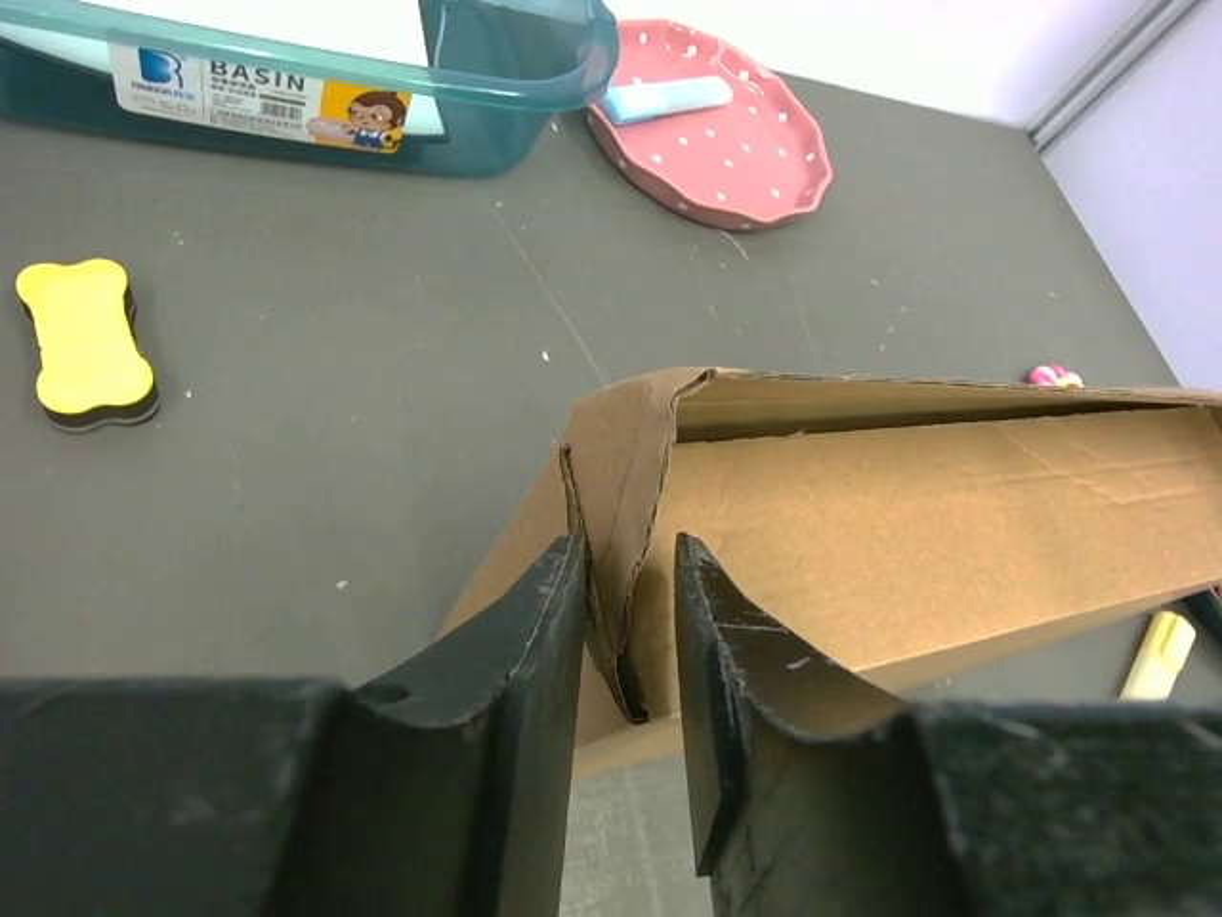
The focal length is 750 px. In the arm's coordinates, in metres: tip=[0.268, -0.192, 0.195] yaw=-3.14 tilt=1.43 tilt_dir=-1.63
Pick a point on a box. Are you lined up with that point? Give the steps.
Box: at (930, 530)
Spot straight below the gripper: (625, 556)
Gap right in the image ≈ 0.084 m
Gap up in the image ≈ 0.022 m
Image right, in the arm's axes = (cos(yaw), sin(yaw)) = (cos(-3.14), sin(-3.14)) = (-1.000, -0.002)
Image up, in the arm's axes = (-sin(yaw), cos(yaw)) = (0.002, -1.000)
Move = gap right × image right + gap up × image up = 0.084 × (-1.000, -0.002) + 0.022 × (0.002, -1.000) = (-0.084, -0.022) m
Target = tip + move = (0.268, -0.192) + (-0.084, -0.022) = (0.184, -0.214) m
Length of the move = √((-0.084)² + (-0.022)²) = 0.087 m
Lined up (within 0.02 m)? 0.087 ≥ 0.02, so no
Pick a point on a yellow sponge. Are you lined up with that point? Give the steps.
Yellow sponge: at (96, 381)
Spot straight below the gripper: (625, 556)
Gap right in the image ≈ -0.158 m
Gap up in the image ≈ 0.111 m
Image right, in the arm's axes = (cos(yaw), sin(yaw)) = (cos(-3.14), sin(-3.14)) = (-1.000, -0.002)
Image up, in the arm's axes = (-sin(yaw), cos(yaw)) = (0.002, -1.000)
Move = gap right × image right + gap up × image up = -0.158 × (-1.000, -0.002) + 0.111 × (0.002, -1.000) = (0.158, -0.111) m
Target = tip + move = (0.268, -0.192) + (0.158, -0.111) = (0.426, -0.303) m
Length of the move = √(0.158² + (-0.111)²) = 0.193 m
Lined up (within 0.02 m)? 0.193 ≥ 0.02, so no
